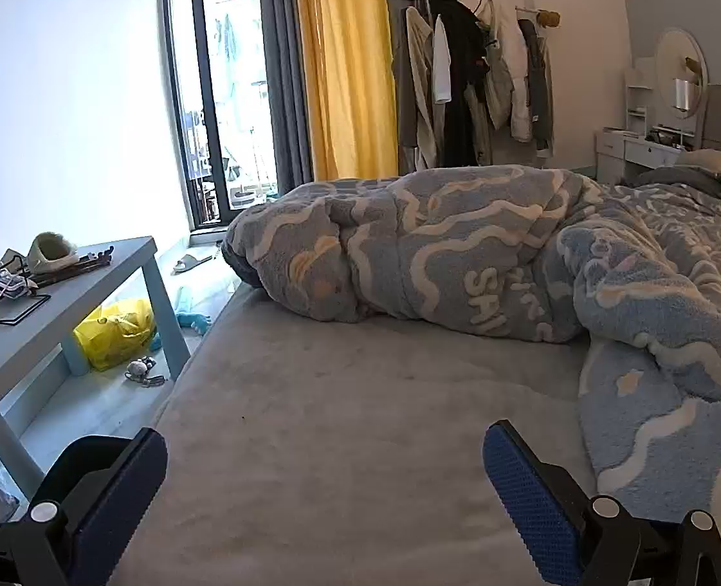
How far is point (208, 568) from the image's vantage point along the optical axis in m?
0.206

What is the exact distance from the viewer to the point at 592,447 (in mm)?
287

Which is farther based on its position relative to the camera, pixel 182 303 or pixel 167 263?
pixel 167 263

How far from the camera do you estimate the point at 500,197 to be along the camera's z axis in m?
0.530

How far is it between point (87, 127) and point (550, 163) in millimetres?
2467

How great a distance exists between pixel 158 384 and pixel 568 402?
114.0 centimetres

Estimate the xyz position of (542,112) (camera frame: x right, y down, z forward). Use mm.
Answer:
(974, -952, 1772)

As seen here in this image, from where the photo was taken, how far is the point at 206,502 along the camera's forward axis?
0.259 m

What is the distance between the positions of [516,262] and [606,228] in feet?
0.467

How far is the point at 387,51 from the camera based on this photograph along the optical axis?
1.794 meters

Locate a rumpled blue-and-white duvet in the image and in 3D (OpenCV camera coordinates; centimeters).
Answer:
[550, 272], at (24.8, -2.9, 47.1)

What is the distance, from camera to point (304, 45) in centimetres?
174.9

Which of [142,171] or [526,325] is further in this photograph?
[142,171]

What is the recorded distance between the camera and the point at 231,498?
0.866 feet

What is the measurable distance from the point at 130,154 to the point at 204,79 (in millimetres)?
782

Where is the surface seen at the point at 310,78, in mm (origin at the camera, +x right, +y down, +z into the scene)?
(-234, -1120, 1835)

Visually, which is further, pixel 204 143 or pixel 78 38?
pixel 204 143

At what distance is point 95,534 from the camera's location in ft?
0.182

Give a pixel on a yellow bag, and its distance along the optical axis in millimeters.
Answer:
(119, 333), 1198 millimeters
